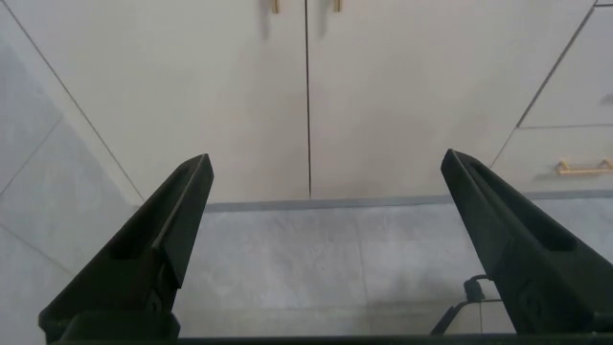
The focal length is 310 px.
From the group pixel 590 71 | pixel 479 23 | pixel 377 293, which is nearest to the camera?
pixel 479 23

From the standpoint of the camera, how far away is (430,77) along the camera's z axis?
50.6cm

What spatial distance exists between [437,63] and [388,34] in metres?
0.100

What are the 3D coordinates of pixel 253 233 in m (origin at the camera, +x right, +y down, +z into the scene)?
(-0.130, 0.148, 0.797)

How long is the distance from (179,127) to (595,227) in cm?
106.5

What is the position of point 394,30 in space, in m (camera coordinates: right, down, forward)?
(0.127, -0.205, 0.442)

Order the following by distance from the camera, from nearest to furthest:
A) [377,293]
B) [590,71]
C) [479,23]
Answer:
[479,23]
[590,71]
[377,293]

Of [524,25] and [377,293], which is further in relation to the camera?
[377,293]

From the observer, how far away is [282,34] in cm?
43.8

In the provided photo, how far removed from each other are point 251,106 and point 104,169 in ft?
1.101

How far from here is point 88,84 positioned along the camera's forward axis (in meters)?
0.478

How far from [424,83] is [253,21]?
0.947ft

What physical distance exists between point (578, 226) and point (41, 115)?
4.040 feet

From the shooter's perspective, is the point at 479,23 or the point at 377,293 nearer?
the point at 479,23

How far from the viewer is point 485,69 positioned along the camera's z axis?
501 millimetres

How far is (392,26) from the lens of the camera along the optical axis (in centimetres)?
43.8

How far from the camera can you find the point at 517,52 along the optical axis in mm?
482

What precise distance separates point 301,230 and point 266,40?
495 millimetres

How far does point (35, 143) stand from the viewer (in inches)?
19.19

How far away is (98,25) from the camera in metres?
0.412

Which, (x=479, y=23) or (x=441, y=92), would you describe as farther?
(x=441, y=92)

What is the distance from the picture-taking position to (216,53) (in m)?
0.451

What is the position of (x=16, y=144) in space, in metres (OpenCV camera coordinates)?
(-0.424, -0.045, 0.459)
